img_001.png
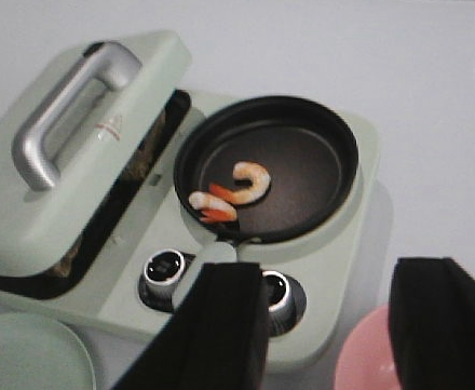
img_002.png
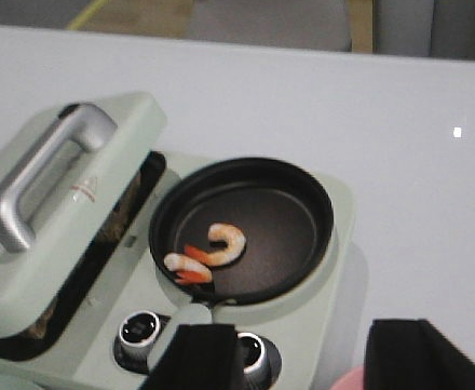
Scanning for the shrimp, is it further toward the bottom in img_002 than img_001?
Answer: Yes.
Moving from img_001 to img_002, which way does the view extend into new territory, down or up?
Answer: Up.
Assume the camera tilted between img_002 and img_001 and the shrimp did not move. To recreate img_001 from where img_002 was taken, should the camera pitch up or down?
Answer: Down.
